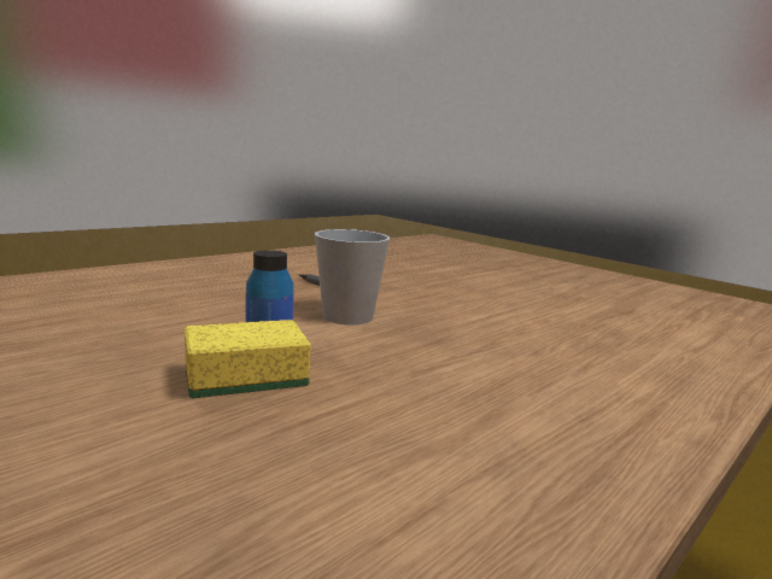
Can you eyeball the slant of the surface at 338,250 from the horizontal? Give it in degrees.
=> 82°
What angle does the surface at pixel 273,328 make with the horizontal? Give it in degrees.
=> 0°
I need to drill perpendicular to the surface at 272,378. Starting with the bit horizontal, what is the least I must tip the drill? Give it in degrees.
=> 3°
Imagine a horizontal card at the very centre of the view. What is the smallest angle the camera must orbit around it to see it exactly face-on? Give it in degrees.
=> 75°
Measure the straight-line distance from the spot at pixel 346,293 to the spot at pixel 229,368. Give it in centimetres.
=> 19.3 cm
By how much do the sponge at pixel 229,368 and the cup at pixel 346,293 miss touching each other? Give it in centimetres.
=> 10.5 cm
